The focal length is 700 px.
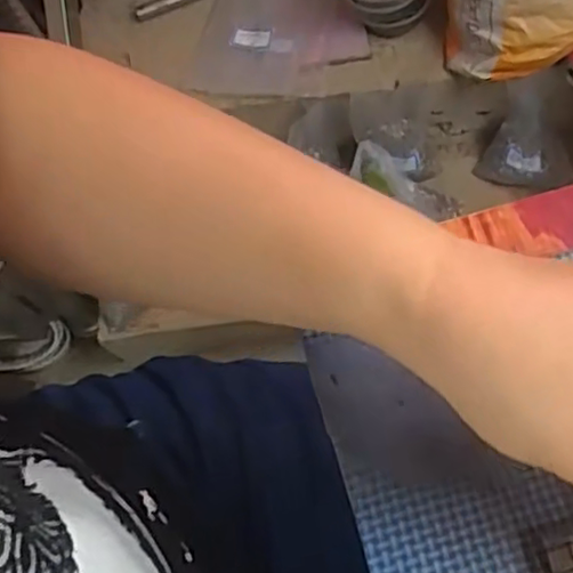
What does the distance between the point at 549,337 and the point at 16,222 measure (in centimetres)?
20.1

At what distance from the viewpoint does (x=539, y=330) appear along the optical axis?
0.189m

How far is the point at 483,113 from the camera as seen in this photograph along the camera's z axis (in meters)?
1.032

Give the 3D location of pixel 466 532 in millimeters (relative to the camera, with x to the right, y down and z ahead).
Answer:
(66, 87, 264)

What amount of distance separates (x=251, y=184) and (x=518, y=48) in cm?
72.1

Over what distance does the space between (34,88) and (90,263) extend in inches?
2.77

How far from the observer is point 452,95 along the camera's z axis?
0.984m

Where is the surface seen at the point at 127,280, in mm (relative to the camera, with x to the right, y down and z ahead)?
(-62, -4, 297)

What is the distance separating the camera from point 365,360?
0.294 metres

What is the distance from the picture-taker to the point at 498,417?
0.663 ft

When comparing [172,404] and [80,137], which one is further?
[172,404]

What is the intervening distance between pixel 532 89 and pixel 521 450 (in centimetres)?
85.9

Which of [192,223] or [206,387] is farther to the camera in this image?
[206,387]

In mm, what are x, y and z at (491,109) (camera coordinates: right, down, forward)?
(313, -271, 1019)

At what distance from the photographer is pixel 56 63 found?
0.919 ft

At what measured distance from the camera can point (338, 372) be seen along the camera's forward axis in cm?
29.7

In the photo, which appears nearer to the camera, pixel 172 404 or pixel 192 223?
pixel 192 223

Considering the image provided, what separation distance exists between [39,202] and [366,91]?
773 millimetres

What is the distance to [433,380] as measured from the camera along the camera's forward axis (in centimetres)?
21.4

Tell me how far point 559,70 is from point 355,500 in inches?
31.93

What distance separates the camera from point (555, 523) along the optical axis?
0.848 feet
